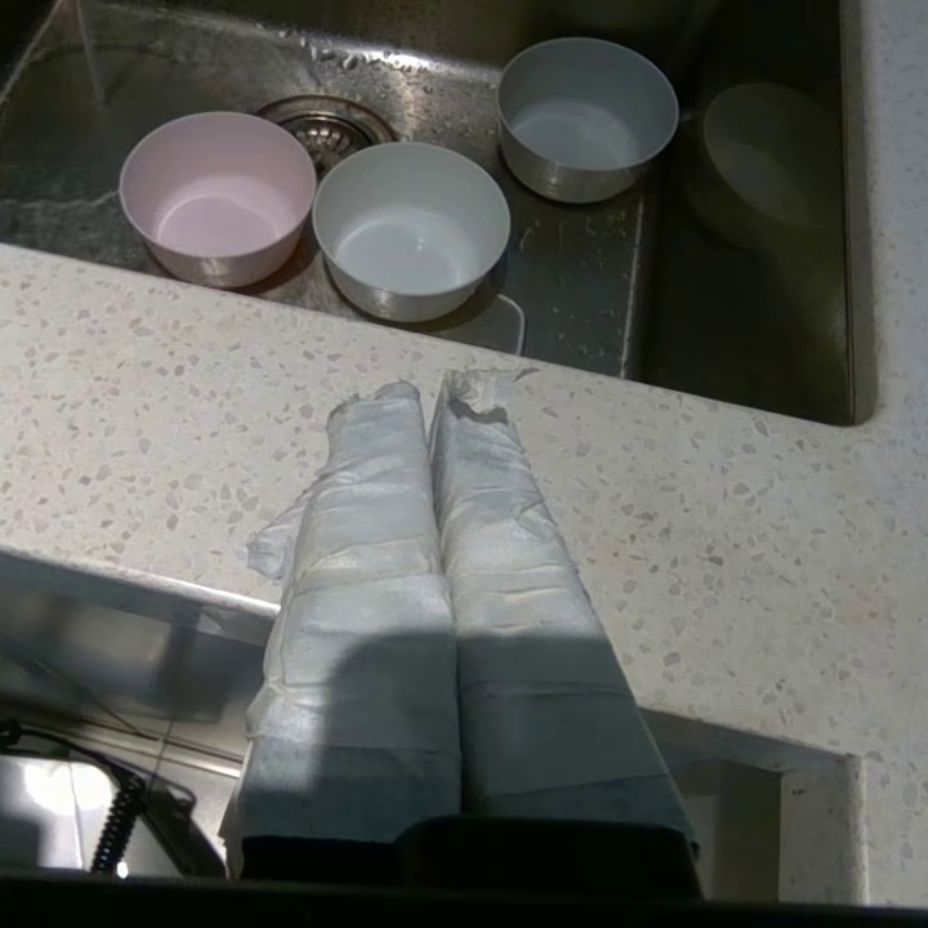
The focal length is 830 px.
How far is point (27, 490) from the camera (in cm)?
24.1
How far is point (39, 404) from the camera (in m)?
0.253
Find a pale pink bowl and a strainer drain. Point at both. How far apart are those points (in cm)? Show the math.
Pale pink bowl: pixel (215, 172), depth ≈ 56.7 cm
Strainer drain: pixel (335, 126), depth ≈ 60.5 cm
Difference in the image plane ≈ 9.4 cm
Depth difference = 60.5 − 56.7 = 3.8 cm
Distance = √(difference in the image plane² + depth difference²) = √(9.4² + 3.8²) = 10.1 cm
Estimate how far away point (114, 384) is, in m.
0.256
